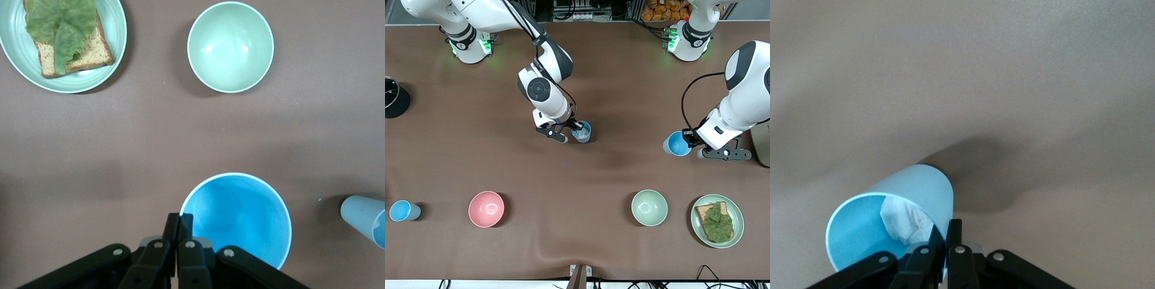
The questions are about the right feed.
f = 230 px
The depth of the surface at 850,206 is 157 mm.
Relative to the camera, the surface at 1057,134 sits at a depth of 190 mm.
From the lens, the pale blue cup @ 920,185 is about 160 mm away.
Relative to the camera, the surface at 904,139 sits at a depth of 214 mm.
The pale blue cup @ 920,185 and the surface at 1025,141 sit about 95 mm from each other.
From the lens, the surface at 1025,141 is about 196 mm away.
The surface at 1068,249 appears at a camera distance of 220 mm.
